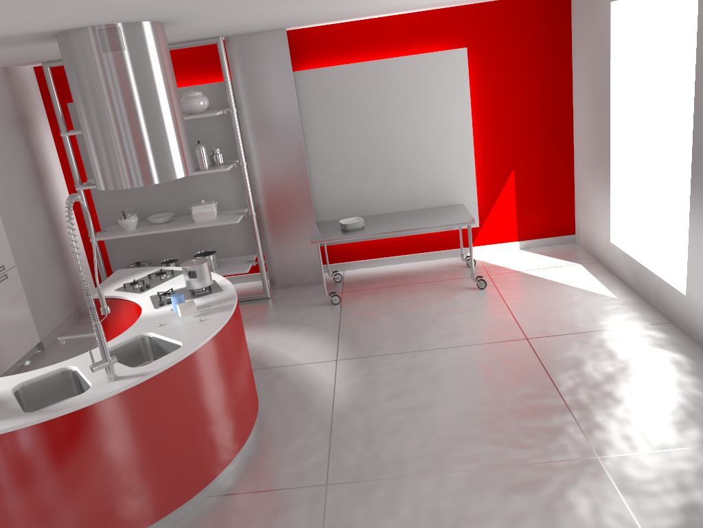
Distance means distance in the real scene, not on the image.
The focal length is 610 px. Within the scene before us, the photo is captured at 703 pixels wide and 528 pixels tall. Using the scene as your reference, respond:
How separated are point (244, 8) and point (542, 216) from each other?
13.8 feet

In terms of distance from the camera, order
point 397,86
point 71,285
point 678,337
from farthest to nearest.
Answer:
point 71,285 → point 397,86 → point 678,337

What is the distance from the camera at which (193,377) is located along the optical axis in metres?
3.26

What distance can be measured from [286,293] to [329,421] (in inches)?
102

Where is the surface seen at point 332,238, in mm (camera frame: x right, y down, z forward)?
(-177, -235, 5707)

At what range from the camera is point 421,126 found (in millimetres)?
6119

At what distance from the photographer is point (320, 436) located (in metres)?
3.86

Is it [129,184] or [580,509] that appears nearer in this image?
[580,509]

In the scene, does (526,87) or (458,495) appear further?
(526,87)

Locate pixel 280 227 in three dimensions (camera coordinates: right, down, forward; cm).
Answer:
(-75, -38, 640)

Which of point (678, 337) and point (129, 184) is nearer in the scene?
point (129, 184)

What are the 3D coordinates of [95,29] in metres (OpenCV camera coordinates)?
(-1.48, -1.35, 3.51)

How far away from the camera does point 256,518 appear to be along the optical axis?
323 centimetres

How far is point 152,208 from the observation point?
21.1ft

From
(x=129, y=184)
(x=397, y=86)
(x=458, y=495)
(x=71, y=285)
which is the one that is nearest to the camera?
(x=458, y=495)

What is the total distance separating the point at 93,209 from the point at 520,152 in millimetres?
4702

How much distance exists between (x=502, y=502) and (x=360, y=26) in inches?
187

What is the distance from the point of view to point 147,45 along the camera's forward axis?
144 inches

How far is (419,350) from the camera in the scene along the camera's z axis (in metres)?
4.81

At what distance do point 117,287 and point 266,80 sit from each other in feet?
8.51

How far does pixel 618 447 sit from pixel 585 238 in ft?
11.3

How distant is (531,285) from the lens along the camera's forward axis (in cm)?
576

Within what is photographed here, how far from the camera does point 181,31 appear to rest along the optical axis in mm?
4670
